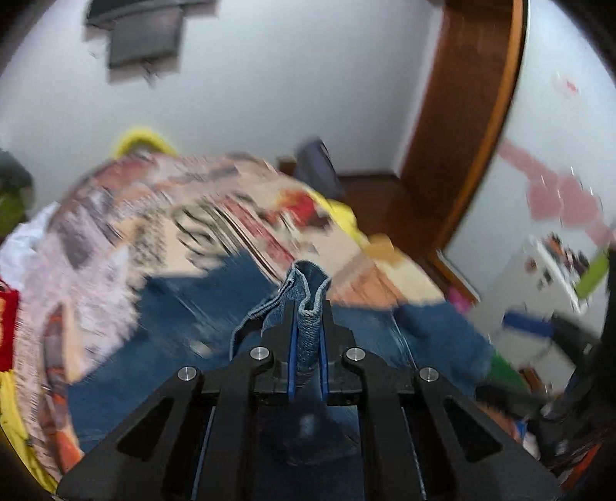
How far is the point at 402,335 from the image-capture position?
29.7 cm

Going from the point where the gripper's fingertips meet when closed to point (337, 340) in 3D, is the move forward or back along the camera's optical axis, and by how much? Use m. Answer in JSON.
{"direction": "back", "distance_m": 0.046}

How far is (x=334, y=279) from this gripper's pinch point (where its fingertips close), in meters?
0.26

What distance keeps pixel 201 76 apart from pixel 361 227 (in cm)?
136.4

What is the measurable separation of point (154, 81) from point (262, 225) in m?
1.19

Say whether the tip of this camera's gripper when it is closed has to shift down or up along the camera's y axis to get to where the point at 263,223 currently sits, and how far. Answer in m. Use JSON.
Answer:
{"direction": "up", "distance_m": 0.082}

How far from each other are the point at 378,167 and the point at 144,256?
215.9cm

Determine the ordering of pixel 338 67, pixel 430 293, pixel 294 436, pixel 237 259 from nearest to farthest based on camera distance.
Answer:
pixel 294 436, pixel 237 259, pixel 430 293, pixel 338 67

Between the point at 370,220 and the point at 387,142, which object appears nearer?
the point at 370,220

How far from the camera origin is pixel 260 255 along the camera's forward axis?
1.271 feet

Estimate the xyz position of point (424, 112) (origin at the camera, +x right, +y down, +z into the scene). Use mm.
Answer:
(1029, -1202, 1660)

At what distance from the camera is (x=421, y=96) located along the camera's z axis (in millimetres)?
1627

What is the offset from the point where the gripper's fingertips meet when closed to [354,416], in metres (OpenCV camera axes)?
(0.051, 0.152, 0.080)

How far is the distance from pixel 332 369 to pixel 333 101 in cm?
175.6

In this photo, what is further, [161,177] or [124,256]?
[161,177]

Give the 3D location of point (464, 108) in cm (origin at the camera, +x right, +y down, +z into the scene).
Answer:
(120.3, -108.3, 129.5)

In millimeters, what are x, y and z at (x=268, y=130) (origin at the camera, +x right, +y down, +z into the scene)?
(-259, -769, 1393)

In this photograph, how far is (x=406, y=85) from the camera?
156.9 cm

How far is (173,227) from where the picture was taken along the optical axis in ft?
1.22

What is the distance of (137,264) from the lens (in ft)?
1.04

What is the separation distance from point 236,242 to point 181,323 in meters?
0.17

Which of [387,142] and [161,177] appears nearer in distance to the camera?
[161,177]

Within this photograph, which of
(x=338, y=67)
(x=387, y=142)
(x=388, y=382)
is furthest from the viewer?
(x=387, y=142)

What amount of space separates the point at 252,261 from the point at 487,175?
3.912 ft

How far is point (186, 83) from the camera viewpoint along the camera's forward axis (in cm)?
93.3

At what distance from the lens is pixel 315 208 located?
531 mm

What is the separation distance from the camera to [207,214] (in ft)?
1.32
